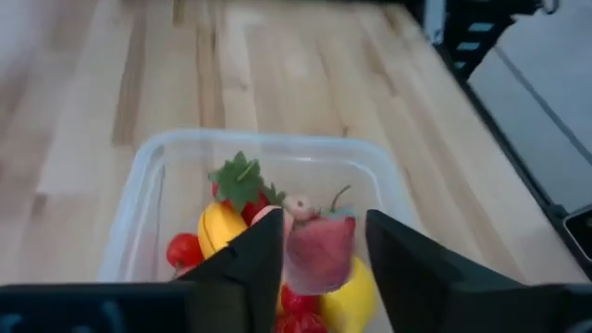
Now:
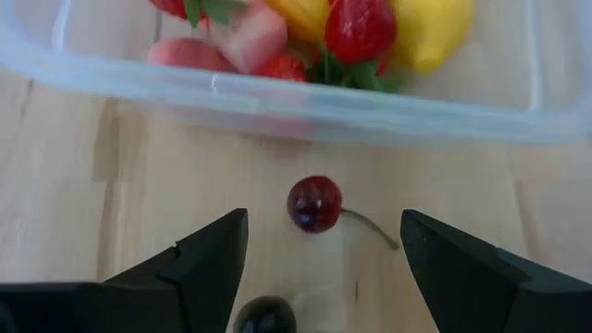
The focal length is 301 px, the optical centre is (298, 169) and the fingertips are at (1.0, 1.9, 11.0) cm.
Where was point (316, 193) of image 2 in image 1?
out of view
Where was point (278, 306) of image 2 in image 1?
out of view
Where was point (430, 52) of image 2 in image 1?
[353, 330]
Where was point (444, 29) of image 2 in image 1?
[358, 311]
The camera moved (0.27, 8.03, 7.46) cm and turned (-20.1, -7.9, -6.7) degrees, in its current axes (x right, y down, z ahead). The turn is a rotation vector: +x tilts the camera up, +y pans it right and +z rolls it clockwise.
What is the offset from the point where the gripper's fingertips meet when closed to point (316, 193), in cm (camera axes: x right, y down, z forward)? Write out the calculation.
Match in image 1: out of view, so can't triangulate
Depth by eye ~ 11.9 cm
Right of the camera = (x - centre x) * depth / focal length = (316 - 298) * 11.9 / 301 = 0.7 cm
Down from the camera = (y - centre y) * depth / focal length = (193 - 169) * 11.9 / 301 = 0.9 cm
Offset = (right, down, depth) - fingertips = (0.7, 0.9, 11.9) - (1.0, 1.9, 11.0) = (-0.3, -1.0, 0.9) cm
Between the fingers? maybe
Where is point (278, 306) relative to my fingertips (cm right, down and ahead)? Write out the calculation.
Match in image 1: out of view, so can't triangulate
Depth by eye ~ 11.2 cm
Right of the camera = (x - centre x) * depth / focal length = (278 - 298) * 11.2 / 301 = -0.7 cm
Down from the camera = (y - centre y) * depth / focal length = (306 - 169) * 11.2 / 301 = 5.1 cm
Offset = (right, down, depth) - fingertips = (-0.7, 5.1, 11.2) - (1.0, 1.9, 11.0) = (-1.7, 3.2, 0.2) cm
Between the fingers? no
